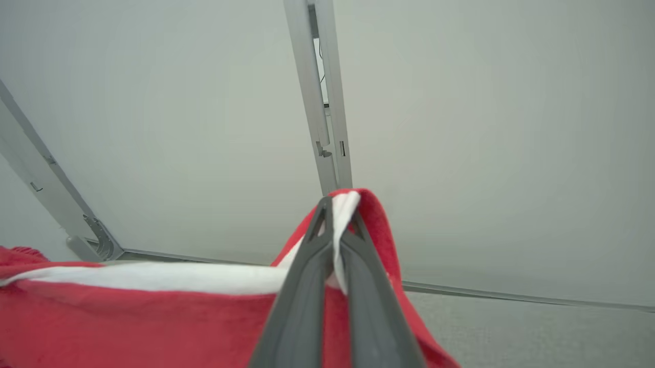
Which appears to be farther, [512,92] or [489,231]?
[489,231]

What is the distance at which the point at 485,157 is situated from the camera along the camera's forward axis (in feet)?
1.318

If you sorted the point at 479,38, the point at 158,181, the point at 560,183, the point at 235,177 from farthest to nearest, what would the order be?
the point at 158,181 > the point at 235,177 > the point at 560,183 > the point at 479,38

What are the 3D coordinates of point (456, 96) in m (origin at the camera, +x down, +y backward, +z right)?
(-0.128, -0.370, 0.193)

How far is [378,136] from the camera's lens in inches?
17.16

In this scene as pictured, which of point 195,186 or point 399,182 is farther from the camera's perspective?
point 195,186

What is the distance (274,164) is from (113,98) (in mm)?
365

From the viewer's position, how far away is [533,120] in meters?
0.358

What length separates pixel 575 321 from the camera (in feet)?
1.057

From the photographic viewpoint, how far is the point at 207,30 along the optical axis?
399 mm

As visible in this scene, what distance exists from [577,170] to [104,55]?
845 millimetres

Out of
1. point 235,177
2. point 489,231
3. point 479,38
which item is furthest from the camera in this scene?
point 235,177

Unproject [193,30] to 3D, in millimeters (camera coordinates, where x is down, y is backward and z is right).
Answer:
(-250, -405, -216)

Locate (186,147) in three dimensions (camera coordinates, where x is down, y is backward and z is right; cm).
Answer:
(-7.6, -54.3, -30.1)

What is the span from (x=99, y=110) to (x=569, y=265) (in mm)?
1037

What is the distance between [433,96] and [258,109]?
298 mm

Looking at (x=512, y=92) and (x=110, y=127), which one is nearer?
(x=512, y=92)

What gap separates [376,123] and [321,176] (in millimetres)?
162

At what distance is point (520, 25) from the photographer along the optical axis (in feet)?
1.010

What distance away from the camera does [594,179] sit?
37.8 centimetres

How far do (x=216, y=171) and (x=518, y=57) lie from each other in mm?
566

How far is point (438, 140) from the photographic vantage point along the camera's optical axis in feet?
1.337

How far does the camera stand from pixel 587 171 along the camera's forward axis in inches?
14.72
